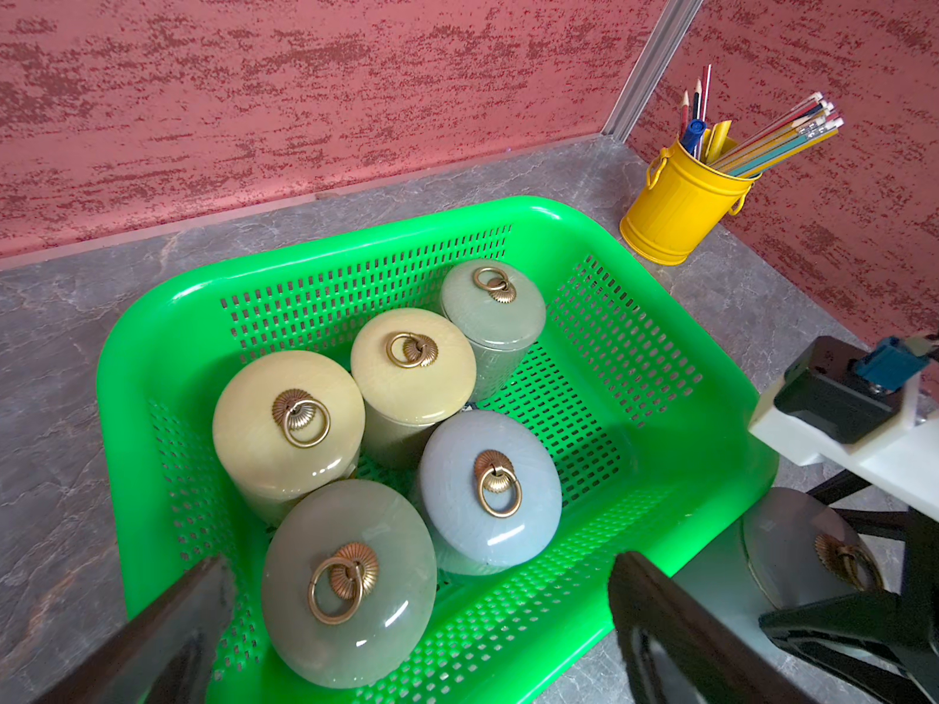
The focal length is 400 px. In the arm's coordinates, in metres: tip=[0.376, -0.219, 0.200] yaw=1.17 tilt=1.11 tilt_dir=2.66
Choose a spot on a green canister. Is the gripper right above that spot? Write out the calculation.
Green canister: at (348, 633)
Where the gripper would land: (383, 612)
Gap right in the image ~ -0.014 m
Gap up in the image ~ -0.007 m
Image right, in the arm's axes = (cos(yaw), sin(yaw)) = (cos(1.17), sin(1.17)) = (0.390, 0.921)
Image up, in the arm's axes = (-sin(yaw), cos(yaw)) = (-0.921, 0.390)
Move = gap right * image right + gap up * image up = -0.014 * (0.390, 0.921) + (-0.007) * (-0.921, 0.390) = (0.001, -0.016) m
New position = tip + move = (0.376, -0.219) + (0.001, -0.016) = (0.377, -0.235) m
Length of the move = sqrt(0.001**2 + (-0.016)**2) = 0.016 m
Lined up (within 0.02 m)? 0.016 < 0.02, so yes
